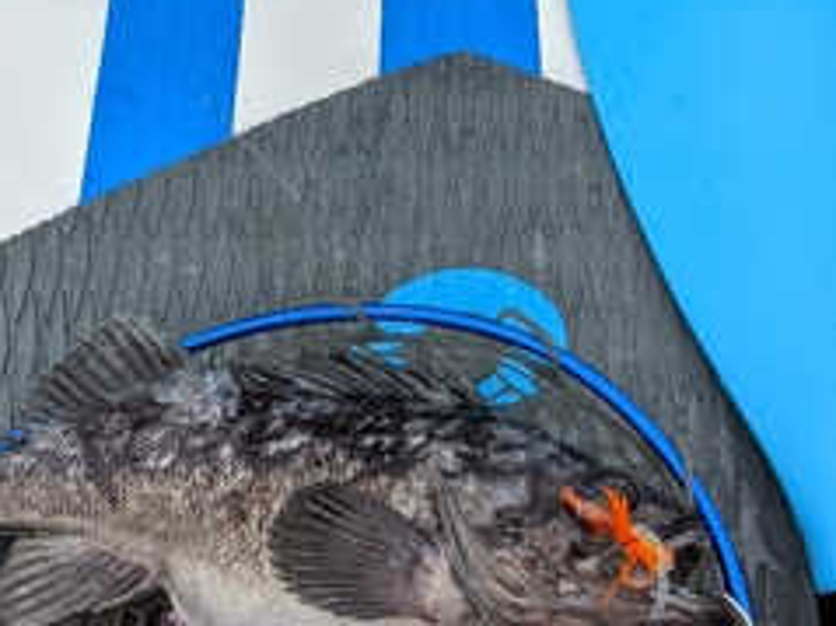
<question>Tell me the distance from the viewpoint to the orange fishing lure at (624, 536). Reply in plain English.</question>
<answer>Depth: 567 mm.</answer>
